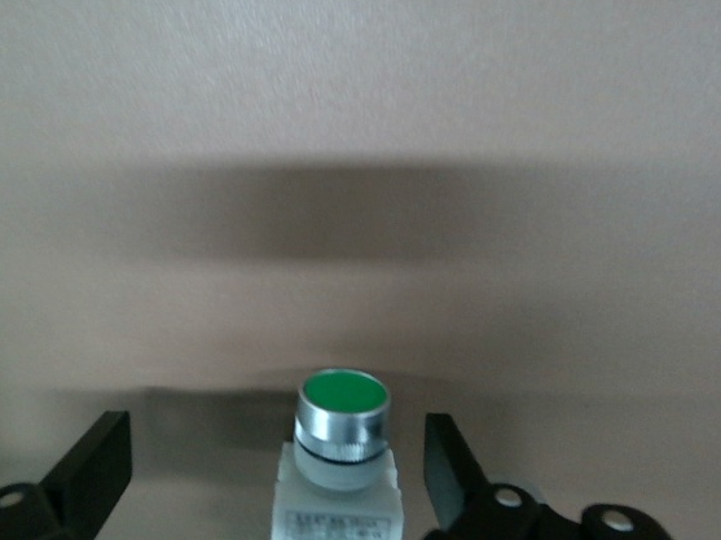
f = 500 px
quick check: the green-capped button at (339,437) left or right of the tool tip Right
